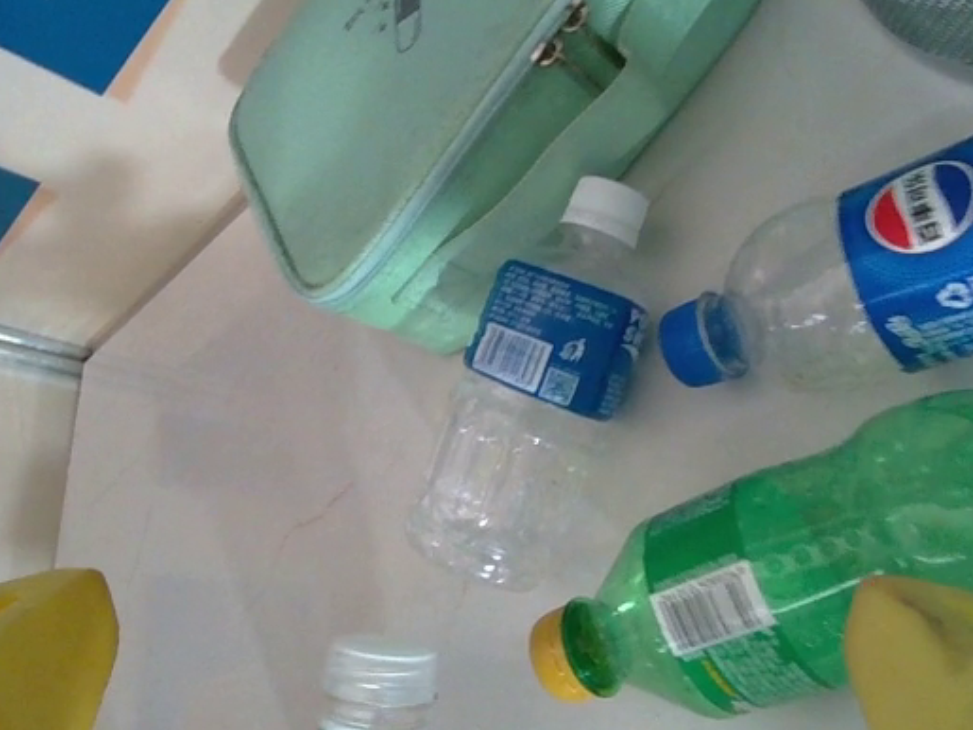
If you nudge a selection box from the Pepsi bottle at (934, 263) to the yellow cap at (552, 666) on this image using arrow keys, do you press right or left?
left
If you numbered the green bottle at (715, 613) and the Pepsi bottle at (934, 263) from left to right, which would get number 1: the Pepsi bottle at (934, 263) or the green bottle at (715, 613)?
the green bottle
